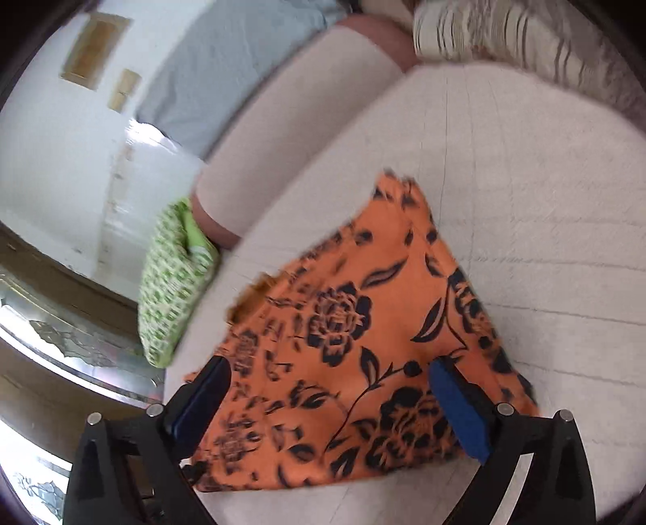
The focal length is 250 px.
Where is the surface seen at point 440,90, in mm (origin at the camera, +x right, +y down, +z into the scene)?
(164, -271, 247)

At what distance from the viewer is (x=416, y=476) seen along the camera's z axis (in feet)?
0.35

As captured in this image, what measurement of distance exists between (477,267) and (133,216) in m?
1.11

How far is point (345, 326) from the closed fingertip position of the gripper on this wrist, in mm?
61

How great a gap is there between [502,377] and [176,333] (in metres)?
0.79

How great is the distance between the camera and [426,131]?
0.23m

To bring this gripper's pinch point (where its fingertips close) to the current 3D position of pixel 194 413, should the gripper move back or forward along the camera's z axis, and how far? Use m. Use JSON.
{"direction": "back", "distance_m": 0.060}

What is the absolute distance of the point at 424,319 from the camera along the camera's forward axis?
146mm

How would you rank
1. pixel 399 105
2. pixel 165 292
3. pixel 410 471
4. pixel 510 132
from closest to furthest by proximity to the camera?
pixel 410 471 < pixel 510 132 < pixel 399 105 < pixel 165 292

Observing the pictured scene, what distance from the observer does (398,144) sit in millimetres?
263

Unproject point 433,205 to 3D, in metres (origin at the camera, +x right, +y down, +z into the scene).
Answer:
(0.091, -0.063, 0.187)

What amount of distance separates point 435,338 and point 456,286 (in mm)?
34

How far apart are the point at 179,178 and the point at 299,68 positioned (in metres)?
0.57

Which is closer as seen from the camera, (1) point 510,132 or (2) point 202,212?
(1) point 510,132

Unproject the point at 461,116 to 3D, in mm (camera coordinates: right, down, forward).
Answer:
(152, -183, 201)

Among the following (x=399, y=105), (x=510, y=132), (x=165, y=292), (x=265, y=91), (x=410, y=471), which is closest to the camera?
(x=410, y=471)

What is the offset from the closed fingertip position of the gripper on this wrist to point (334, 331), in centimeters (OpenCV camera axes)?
(0.6, 0.4, 6.6)

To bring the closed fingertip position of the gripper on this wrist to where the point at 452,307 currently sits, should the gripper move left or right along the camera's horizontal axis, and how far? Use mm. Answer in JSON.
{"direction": "right", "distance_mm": 75}

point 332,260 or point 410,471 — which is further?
point 332,260

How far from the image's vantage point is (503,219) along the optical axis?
0.14 meters

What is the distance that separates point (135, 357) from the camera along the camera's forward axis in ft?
3.08

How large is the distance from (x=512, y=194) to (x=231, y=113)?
2.136ft

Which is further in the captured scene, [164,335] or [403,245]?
[164,335]

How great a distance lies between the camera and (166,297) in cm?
59.8

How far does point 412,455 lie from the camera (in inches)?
4.19

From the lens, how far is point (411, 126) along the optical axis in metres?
0.26

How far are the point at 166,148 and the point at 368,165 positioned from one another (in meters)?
0.73
